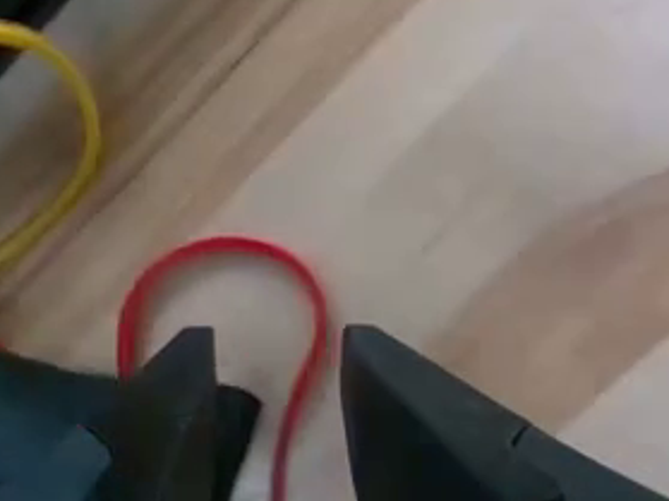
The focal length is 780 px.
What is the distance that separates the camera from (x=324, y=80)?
0.367ft

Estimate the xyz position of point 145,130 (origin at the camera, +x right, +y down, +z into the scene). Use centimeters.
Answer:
(-2.8, -1.8, 11.3)

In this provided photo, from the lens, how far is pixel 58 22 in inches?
4.35

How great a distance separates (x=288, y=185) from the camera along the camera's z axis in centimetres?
11.4

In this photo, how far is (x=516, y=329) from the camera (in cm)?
11.6

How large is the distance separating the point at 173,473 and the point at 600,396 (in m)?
0.072

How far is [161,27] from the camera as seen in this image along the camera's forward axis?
0.111 meters

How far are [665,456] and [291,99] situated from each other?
0.240 feet

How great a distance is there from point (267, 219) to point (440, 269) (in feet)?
0.085

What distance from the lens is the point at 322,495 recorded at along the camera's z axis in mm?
119

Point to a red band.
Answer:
(228, 272)

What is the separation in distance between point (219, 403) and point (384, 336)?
0.095ft

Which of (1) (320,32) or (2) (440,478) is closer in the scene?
(2) (440,478)

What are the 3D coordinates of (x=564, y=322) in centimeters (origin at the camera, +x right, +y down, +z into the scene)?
(3.2, 1.0, 11.6)

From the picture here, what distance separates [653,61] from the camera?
0.111 meters

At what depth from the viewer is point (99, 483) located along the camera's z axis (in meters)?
0.061
